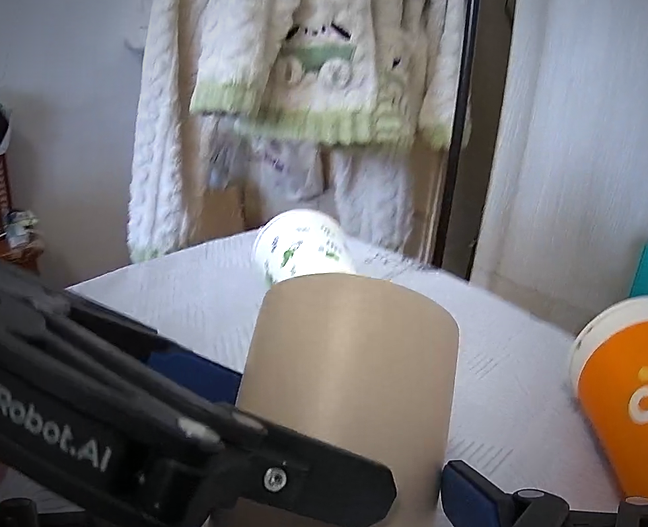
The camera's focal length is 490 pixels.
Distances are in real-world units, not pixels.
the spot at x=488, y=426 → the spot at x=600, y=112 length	73.1 cm.
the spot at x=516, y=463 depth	23.6 cm.
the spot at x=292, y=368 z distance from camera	12.0 cm.
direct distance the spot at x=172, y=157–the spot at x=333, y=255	69.5 cm.
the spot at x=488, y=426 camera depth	26.5 cm.
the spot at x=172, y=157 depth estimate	92.7 cm.
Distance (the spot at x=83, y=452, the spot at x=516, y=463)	23.8 cm.
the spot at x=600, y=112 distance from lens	75.3 cm.
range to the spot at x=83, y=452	6.2 cm.
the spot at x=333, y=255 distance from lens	33.7 cm.
